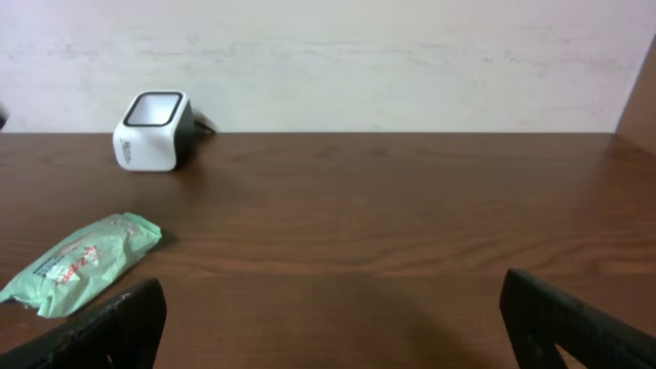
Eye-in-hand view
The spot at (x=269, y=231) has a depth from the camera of 0.371 m.
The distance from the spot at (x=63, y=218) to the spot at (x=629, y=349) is 0.490 m.
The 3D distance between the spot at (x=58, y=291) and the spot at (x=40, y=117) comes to 0.485 m.
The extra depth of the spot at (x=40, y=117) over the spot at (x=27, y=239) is 0.235 m.
